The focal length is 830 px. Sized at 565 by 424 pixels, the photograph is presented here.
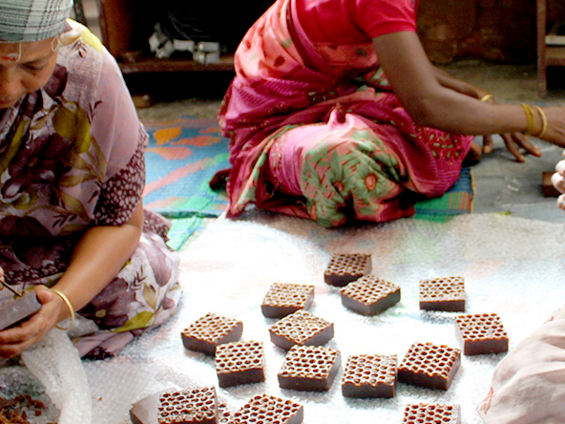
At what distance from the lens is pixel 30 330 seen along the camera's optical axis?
1.98 metres

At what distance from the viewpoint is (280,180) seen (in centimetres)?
309

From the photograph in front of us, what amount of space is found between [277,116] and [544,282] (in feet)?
4.19

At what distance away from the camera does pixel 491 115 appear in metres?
2.95

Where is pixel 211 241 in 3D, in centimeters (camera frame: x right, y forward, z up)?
(-25, 299, -10)

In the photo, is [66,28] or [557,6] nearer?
[66,28]

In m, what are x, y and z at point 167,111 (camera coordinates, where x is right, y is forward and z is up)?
(-0.62, 4.62, 0.55)

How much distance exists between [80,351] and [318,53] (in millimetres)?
1374

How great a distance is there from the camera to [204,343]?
2.30 metres

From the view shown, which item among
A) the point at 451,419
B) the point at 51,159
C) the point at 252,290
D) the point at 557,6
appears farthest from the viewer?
the point at 557,6

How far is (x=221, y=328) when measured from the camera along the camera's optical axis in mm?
2344

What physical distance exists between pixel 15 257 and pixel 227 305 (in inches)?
24.9

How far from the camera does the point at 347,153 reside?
2.86 meters

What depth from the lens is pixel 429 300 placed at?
2391 millimetres

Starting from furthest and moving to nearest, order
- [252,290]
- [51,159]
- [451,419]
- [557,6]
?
[557,6] > [252,290] > [51,159] > [451,419]

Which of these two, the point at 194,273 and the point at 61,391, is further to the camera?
the point at 194,273

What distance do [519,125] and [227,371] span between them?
1.52 m

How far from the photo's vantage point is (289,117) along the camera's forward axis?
322cm

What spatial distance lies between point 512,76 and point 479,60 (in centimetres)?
39

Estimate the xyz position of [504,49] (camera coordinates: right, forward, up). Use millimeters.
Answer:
(1341, 4861, 988)

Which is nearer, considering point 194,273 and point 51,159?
point 51,159

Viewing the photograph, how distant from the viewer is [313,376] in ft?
6.83

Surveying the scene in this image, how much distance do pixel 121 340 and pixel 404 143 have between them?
128 cm
